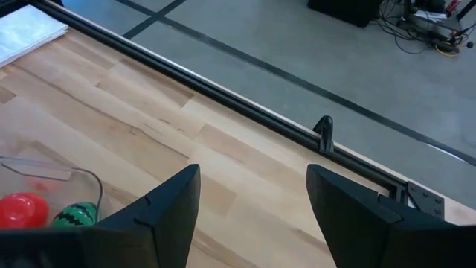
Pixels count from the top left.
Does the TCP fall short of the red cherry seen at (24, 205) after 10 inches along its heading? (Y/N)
N
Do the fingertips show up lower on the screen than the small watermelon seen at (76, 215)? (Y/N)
N
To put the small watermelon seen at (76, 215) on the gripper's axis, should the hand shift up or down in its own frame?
down
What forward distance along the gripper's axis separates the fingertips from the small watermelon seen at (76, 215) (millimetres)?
approx. 126 millimetres
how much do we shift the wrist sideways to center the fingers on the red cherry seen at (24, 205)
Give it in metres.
0.267 metres to the left
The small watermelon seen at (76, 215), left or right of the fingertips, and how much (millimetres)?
193 millimetres to the left
